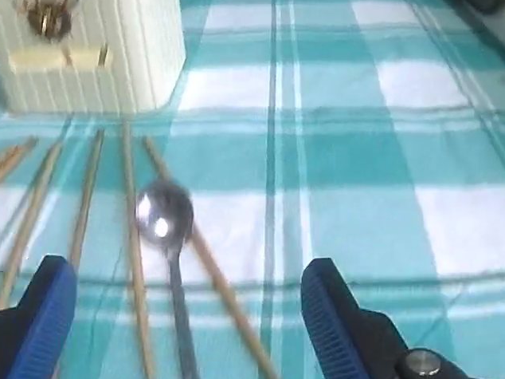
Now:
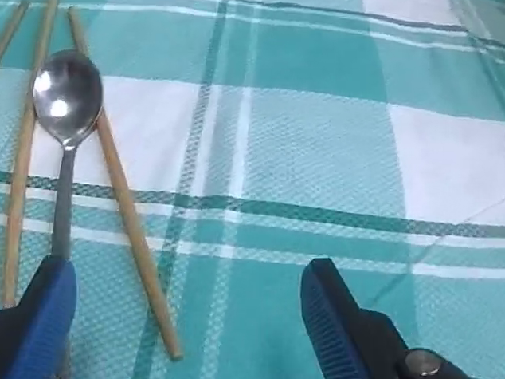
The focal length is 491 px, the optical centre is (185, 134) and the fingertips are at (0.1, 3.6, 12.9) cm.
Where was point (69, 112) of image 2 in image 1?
[169, 230]
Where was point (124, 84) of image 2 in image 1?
[206, 201]
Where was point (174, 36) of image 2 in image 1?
[236, 153]
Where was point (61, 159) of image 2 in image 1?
[168, 266]
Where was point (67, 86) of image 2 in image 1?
[164, 210]
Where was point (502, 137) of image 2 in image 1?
out of view
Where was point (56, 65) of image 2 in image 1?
[152, 194]
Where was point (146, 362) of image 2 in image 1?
out of view
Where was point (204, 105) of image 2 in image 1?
[272, 209]
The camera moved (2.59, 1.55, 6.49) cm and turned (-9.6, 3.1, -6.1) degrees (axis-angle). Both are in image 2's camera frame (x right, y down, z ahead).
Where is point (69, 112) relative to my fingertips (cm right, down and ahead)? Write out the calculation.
In image 1: (169, 230)
Lens distortion: small
Corrected for the turn = (169, 230) rotated by (9.6, -3.1, 6.1) degrees = (137, 143)
Disparity in x = 137 - 69 = 68 px
Pixels from centre = 137 - 185 = -48 px
Depth = (focal length * move right - pixels from centre * move ahead) / disparity = (491 * 2.59 - (-48) * 6.49) / 68 = (1271.69 - (-311.52)) / 68 = 1583.21 / 68 = 23.3 cm
Right of the camera = (x - centre x) * depth / focal length = (69 - 185) * 23.3 / 491 = -5.5 cm
Down from the camera = (y - centre y) * depth / focal length = (112 - 134) * 23.3 / 491 = -1.0 cm
From the fingertips = (right, down, depth) - fingertips = (-5.5, -1.0, 23.3) - (0.1, 3.6, 12.9) = (-5.6, -4.6, 10.4) cm
Between the fingers? no
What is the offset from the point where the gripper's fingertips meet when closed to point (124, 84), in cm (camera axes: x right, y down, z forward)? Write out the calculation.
In image 1: (206, 201)
Lens distortion: small
Corrected for the turn = (206, 201) rotated by (9.6, -3.1, 6.1) degrees = (177, 119)
Disparity in x = 177 - 124 = 53 px
Pixels from centre = 177 - 185 = -8 px
Depth = (focal length * move right - pixels from centre * move ahead) / disparity = (491 * 2.59 - (-8) * 6.49) / 53 = (1271.69 - (-51.92)) / 53 = 1323.61 / 53 = 25.0 cm
Right of the camera = (x - centre x) * depth / focal length = (124 - 185) * 25.0 / 491 = -3.1 cm
Down from the camera = (y - centre y) * depth / focal length = (84 - 134) * 25.0 / 491 = -2.5 cm
From the fingertips = (right, down, depth) - fingertips = (-3.1, -2.5, 25.0) - (0.1, 3.6, 12.9) = (-3.2, -6.1, 12.1) cm
Between the fingers? no
